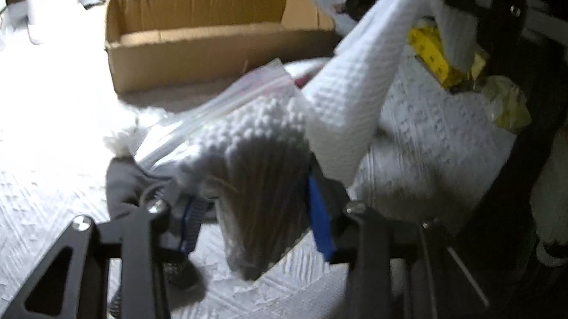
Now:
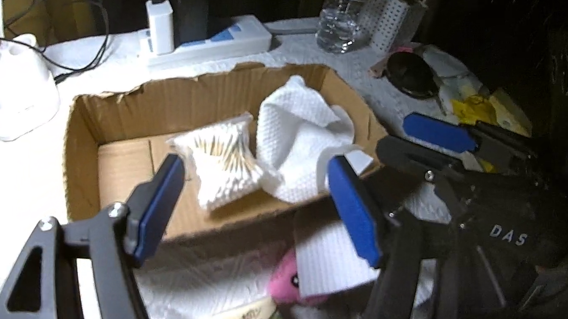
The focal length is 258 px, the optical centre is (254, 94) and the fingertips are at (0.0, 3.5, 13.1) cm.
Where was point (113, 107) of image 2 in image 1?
[137, 3]
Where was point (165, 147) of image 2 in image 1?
[170, 36]
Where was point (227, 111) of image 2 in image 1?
[215, 15]
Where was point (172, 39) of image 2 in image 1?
out of view
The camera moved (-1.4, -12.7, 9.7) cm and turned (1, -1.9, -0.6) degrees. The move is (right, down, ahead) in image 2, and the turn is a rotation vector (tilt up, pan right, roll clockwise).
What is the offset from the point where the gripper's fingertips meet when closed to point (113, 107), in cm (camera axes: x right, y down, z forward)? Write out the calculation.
Same point in image 1: (137, 3)
Lens distortion: too large to triangulate
Depth by eye ~ 20.7 cm
Right of the camera ~ -12.6 cm
Down from the camera ~ 1.2 cm
From the fingertips = (right, down, depth) - fingertips = (-12.6, 1.2, 20.7) - (0.0, 3.5, 13.1) = (-12.6, -2.3, 7.6) cm
Between the fingers? no
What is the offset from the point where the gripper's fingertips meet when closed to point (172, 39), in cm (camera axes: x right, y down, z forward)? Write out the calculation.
Same point in image 1: out of view, so can't triangulate
Depth by eye ~ 30.5 cm
Right of the camera ~ -10.2 cm
Down from the camera ~ -6.8 cm
From the fingertips = (right, down, depth) - fingertips = (-10.2, -6.8, 30.5) - (0.0, 3.5, 13.1) = (-10.2, -10.3, 17.4) cm
Between the fingers? no
